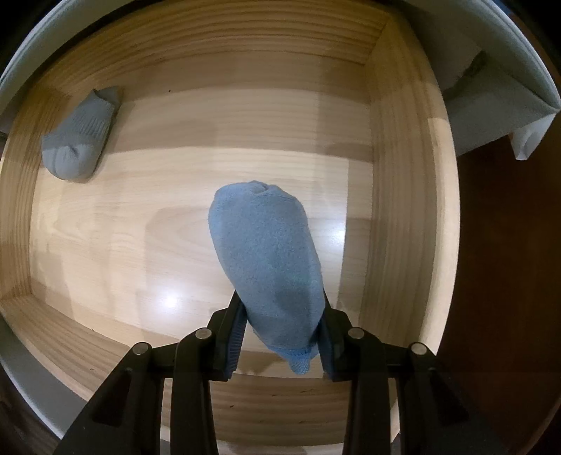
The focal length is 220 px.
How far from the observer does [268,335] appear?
98 millimetres

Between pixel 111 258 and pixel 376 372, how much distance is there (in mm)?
254

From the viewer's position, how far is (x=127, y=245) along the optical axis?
18.6cm

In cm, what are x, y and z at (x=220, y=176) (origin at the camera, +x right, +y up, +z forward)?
(-5.4, 5.7, 18.9)

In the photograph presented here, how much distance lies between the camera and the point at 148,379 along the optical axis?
0.054 m

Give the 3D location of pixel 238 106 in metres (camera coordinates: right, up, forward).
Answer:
(-0.041, 0.134, 0.189)

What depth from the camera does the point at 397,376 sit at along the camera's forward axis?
0.211 ft

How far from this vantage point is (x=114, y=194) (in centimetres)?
18.5

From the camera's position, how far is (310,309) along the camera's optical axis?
95mm

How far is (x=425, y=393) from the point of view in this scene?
45 mm

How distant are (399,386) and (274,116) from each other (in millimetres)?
226

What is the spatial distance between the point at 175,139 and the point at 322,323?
8.30 inches

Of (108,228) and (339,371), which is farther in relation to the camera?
(108,228)

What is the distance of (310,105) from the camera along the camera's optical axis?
0.191m

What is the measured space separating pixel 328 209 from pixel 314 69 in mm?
168

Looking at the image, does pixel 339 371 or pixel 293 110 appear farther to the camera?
pixel 293 110

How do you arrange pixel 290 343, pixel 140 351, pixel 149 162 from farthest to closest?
pixel 149 162, pixel 290 343, pixel 140 351

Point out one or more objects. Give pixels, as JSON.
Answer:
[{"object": "pale wooden drawer", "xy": [396, 196]}]
